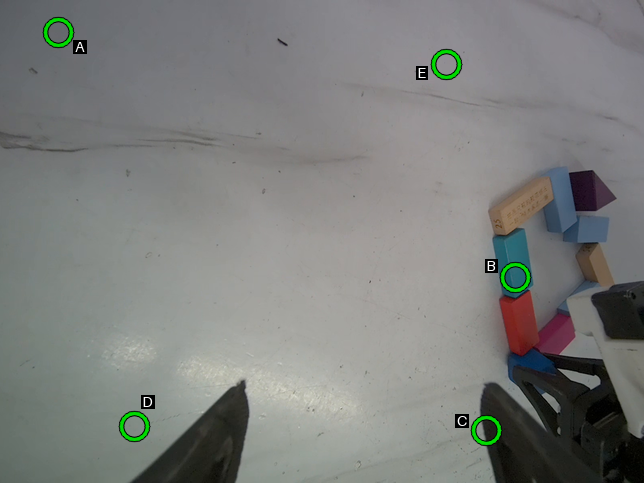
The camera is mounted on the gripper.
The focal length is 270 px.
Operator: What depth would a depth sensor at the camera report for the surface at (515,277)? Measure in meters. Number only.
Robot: 0.250
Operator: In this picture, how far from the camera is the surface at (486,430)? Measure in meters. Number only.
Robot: 0.082
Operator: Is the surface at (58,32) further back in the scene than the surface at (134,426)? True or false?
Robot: false
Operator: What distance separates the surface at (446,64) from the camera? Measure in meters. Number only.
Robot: 0.218
